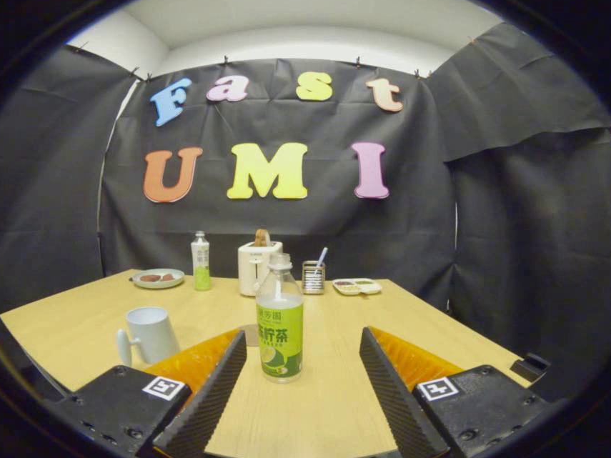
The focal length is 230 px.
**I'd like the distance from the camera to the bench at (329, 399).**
Approx. 21.6 centimeters.

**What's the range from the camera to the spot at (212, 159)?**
Approx. 93.8 centimeters.

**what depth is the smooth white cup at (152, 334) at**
Approx. 24.5 centimeters.

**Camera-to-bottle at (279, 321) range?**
Approx. 25.6 centimeters.

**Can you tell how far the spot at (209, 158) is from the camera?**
Approx. 93.7 centimeters.

